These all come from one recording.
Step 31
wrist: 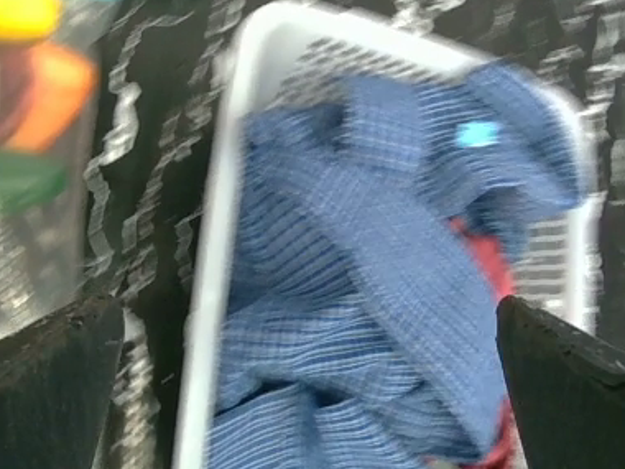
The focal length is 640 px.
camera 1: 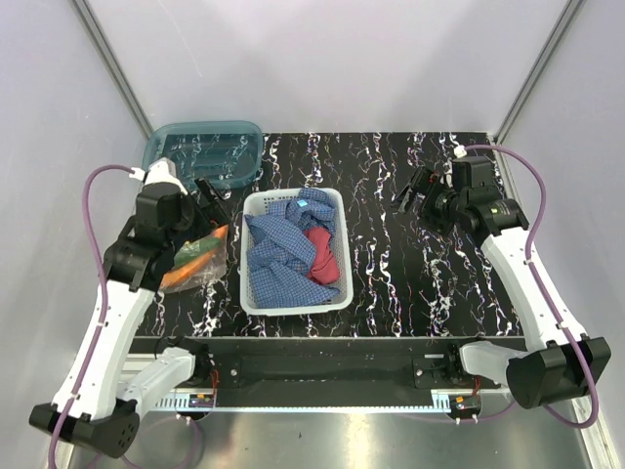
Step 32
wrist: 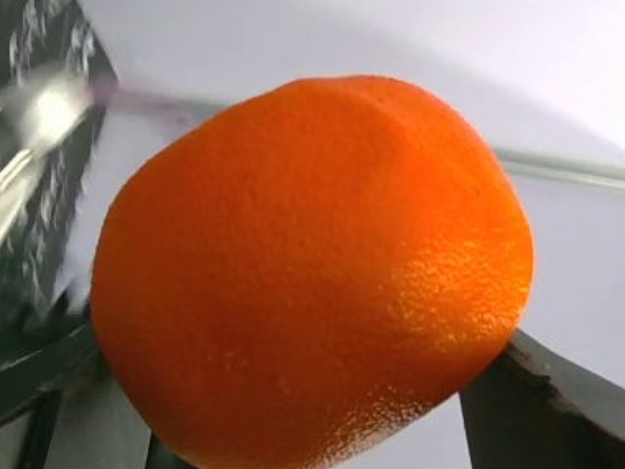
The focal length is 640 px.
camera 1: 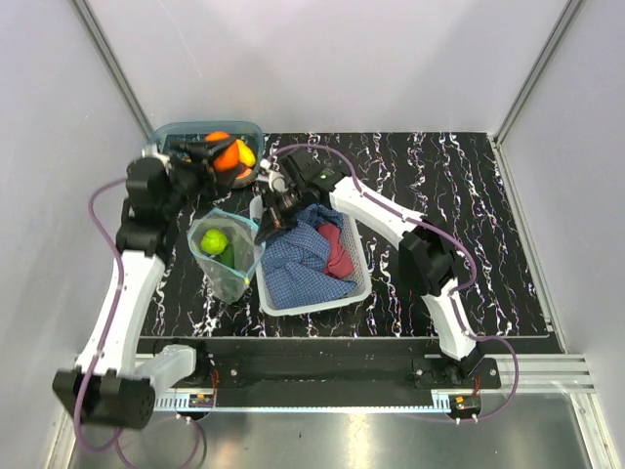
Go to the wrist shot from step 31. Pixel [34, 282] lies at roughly 38.4 centimeters from the camera.
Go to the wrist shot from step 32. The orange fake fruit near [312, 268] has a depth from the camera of 9.2 centimeters.
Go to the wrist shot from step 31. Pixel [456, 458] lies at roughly 36.4 centimeters from the camera.
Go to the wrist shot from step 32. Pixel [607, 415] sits 7.4 centimeters from the camera.
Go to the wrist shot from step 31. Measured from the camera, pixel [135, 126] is 42.0 centimeters away.
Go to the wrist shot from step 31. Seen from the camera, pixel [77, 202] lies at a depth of 39.9 centimeters.
